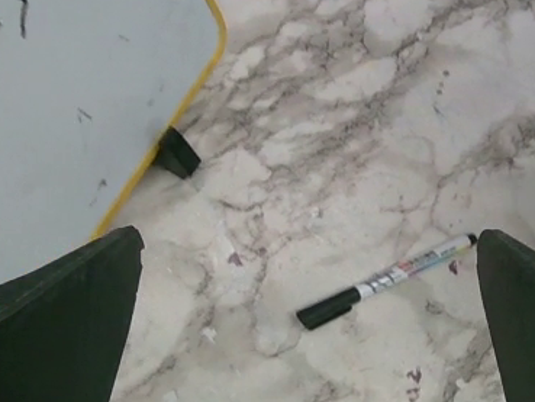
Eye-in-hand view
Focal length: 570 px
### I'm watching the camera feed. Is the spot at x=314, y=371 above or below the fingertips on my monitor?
Below

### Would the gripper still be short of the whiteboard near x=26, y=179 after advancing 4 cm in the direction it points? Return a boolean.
True

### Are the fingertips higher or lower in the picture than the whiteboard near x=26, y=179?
Lower

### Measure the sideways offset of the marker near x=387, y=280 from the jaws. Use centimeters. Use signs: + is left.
-4.2

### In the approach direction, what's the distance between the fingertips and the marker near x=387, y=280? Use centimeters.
10.4

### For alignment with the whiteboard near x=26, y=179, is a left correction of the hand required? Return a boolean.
True

